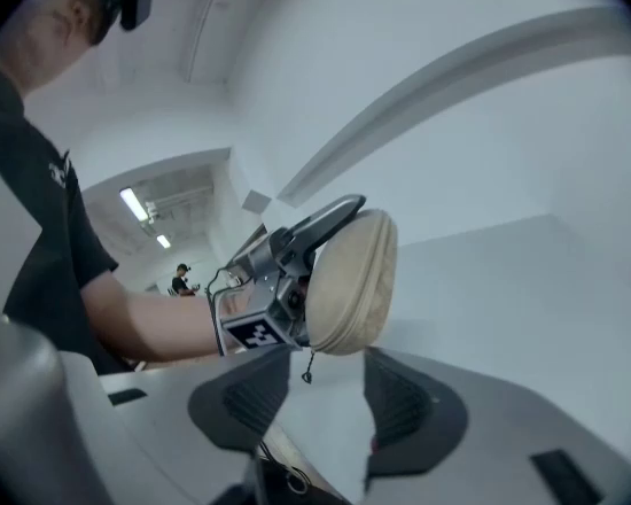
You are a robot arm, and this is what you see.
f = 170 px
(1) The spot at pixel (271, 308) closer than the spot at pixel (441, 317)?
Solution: yes
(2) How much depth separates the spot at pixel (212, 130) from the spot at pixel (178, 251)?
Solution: That's about 3442 mm.
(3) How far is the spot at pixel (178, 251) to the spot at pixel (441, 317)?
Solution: About 6581 mm apart.
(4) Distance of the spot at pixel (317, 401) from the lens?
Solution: The depth is 274 mm.
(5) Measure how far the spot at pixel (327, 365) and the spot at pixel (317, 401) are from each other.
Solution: approx 100 mm
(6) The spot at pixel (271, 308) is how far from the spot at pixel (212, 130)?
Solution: They're about 2063 mm apart.
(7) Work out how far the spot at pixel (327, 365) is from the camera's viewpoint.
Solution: The spot at pixel (327, 365) sits about 368 mm away.
